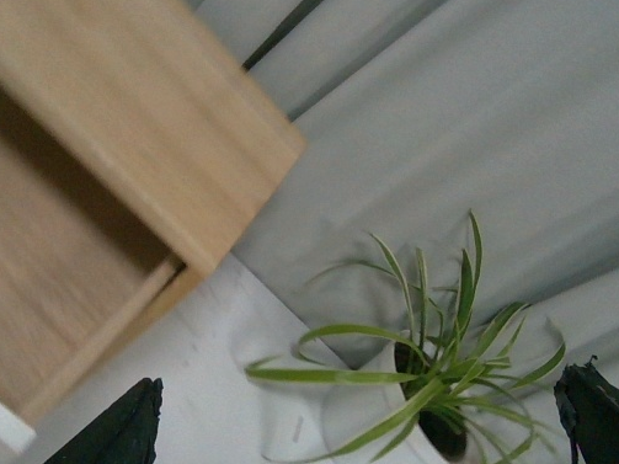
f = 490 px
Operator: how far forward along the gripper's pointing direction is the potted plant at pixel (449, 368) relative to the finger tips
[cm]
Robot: 31.0 cm.
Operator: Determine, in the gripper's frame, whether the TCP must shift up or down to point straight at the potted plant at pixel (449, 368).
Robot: Down.
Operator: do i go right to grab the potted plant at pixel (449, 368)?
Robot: Yes.
